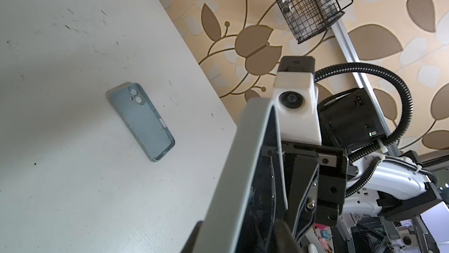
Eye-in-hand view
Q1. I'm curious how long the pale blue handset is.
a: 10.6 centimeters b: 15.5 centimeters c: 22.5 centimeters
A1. b: 15.5 centimeters

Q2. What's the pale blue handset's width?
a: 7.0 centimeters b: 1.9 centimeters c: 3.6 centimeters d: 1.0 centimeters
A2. a: 7.0 centimeters

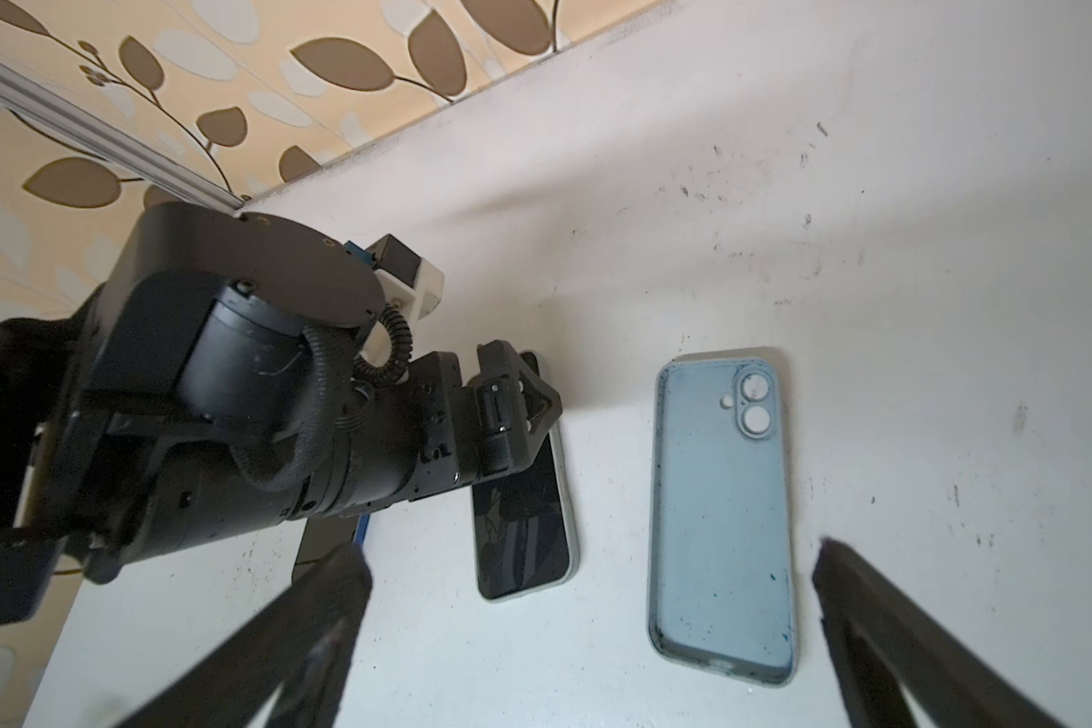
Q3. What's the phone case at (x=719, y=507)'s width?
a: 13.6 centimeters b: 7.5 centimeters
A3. b: 7.5 centimeters

